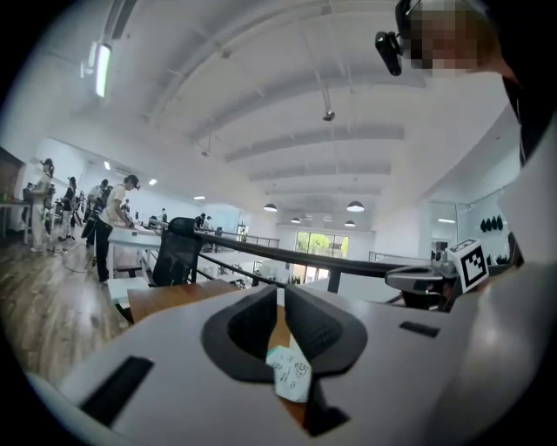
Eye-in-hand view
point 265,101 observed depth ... 2.01 m
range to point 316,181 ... 4.92 m
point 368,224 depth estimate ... 5.22 m
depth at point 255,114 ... 2.27 m
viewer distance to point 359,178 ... 4.08 m
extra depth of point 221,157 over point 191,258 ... 3.33 m
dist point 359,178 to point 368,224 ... 2.36 m
